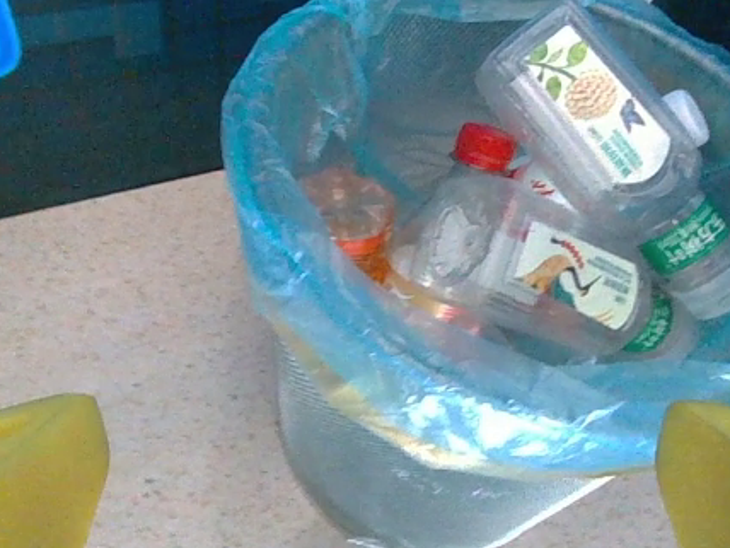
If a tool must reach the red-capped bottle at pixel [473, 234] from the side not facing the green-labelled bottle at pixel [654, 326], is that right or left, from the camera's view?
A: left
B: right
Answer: A
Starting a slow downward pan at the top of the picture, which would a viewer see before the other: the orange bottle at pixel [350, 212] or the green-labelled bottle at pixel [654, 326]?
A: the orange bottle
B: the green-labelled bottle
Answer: A
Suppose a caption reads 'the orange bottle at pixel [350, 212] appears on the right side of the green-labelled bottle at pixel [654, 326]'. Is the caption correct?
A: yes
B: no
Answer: B
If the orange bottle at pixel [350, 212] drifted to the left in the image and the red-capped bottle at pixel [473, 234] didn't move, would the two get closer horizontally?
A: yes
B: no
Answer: B
